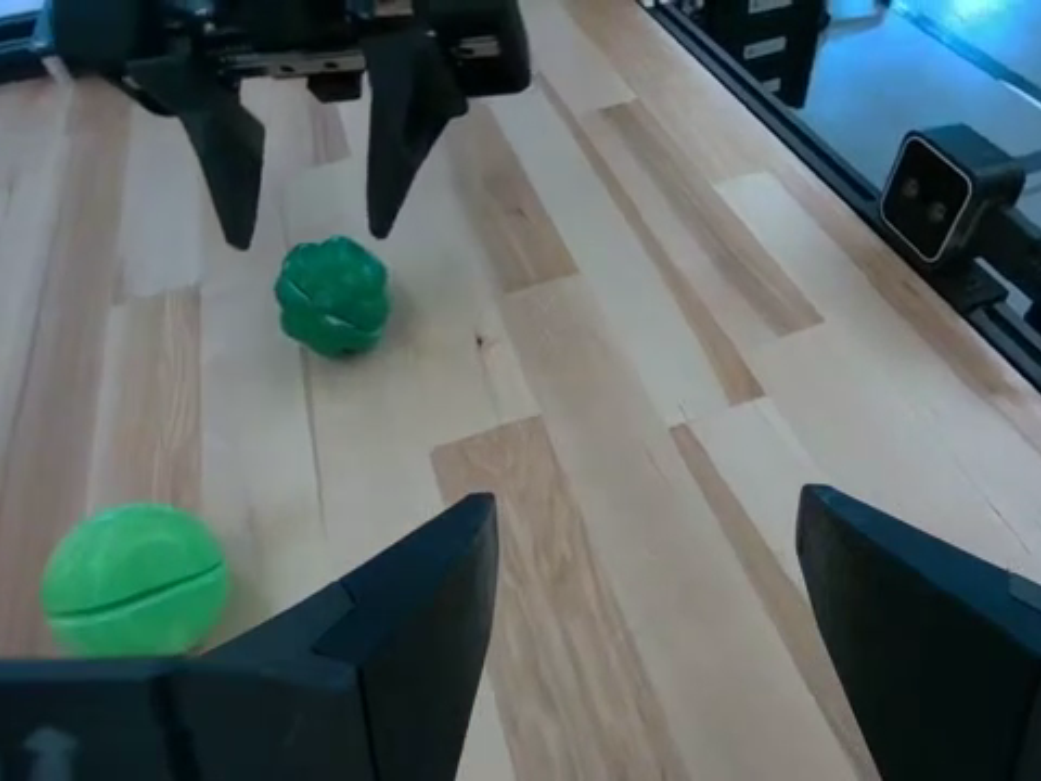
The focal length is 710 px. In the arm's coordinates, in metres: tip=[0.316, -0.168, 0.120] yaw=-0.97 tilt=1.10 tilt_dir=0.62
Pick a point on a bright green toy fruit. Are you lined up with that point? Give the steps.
Bright green toy fruit: at (135, 575)
Where the gripper would land if lowered vertically: (633, 768)
Offset right in the picture ≈ -0.147 m
Offset up in the picture ≈ 0.042 m
Picture right, in the arm's axes = (cos(yaw), sin(yaw)) = (cos(-0.97), sin(-0.97)) = (0.565, -0.825)
Picture up, in the arm's axes = (-sin(yaw), cos(yaw)) = (0.825, 0.565)
Move = offset right · picture right + offset up · picture up = -0.147 · (0.565, -0.825) + 0.042 · (0.825, 0.565) = (-0.048, 0.145) m
New position = tip + move = (0.316, -0.168) + (-0.048, 0.145) = (0.268, -0.023) m
Distance to move = √((-0.048)² + 0.145²) = 0.153 m
Lined up (within 0.02 m)? 0.153 ≥ 0.02, so no
